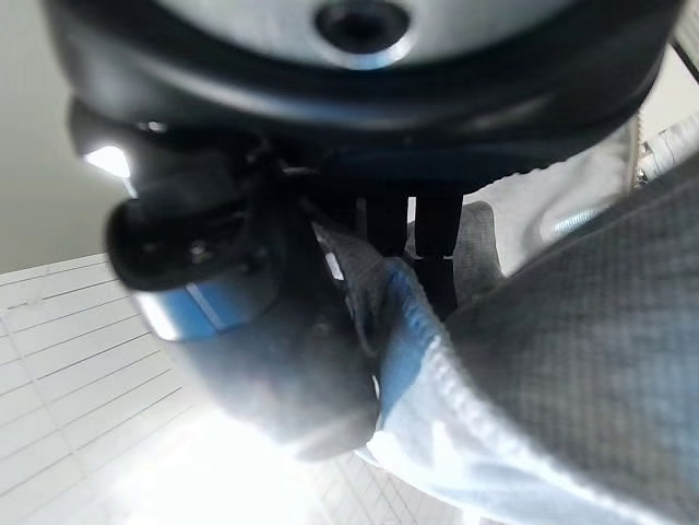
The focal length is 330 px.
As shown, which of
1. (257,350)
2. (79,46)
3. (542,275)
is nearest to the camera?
(79,46)

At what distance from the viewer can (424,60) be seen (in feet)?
0.199

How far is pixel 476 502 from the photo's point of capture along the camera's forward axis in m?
0.097

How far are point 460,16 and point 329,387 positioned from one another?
0.079m

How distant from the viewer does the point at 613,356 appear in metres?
0.072

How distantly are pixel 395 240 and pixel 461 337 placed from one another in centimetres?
5.6

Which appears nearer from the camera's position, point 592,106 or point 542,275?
point 592,106

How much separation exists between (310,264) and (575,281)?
0.073 m

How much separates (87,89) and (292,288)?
0.170 ft

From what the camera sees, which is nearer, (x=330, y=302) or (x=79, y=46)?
(x=79, y=46)

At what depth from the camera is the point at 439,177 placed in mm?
87

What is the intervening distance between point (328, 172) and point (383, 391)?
0.062 metres

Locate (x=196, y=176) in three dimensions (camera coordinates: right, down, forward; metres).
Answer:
(-0.029, -0.018, 0.062)

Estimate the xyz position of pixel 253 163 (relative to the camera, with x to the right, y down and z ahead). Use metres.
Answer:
(-0.018, -0.021, 0.064)

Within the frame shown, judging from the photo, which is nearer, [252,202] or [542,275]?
[252,202]

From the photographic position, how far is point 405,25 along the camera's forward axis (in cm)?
5.4

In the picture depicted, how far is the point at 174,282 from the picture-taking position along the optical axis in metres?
0.063

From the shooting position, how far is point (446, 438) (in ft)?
0.298

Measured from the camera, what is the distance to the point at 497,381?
8.3cm

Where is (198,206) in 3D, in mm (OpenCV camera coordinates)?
(-29, -13, 65)

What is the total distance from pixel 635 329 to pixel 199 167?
0.096m

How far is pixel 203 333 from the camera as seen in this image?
0.223ft

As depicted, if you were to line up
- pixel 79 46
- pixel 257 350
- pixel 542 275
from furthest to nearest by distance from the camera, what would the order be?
1. pixel 542 275
2. pixel 257 350
3. pixel 79 46
